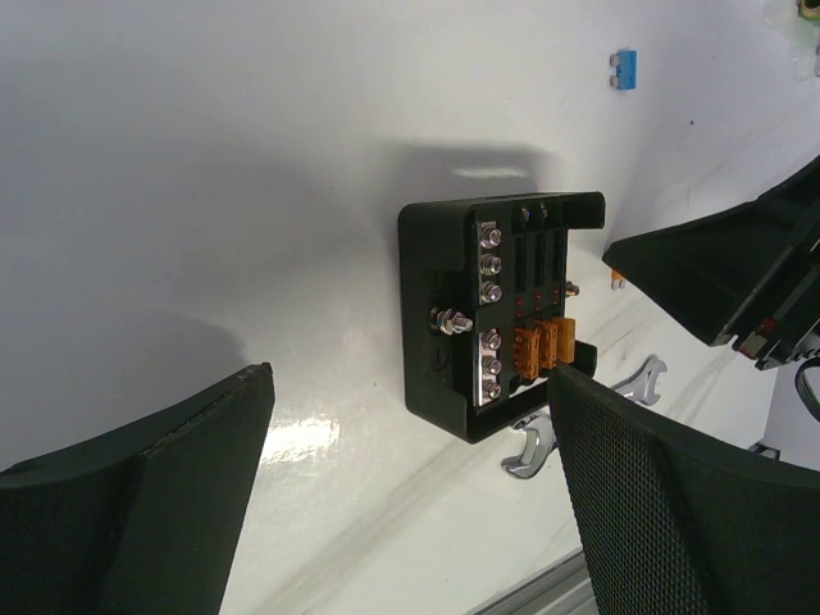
> In which direction and by how much should the end effector translate sideways to align with the blue fuse at pixel (624, 60) (mm)? Number only. Count left as positive.
-117
> Let me know the depth of the blue fuse at pixel (624, 60). Use mm. Number only.
256
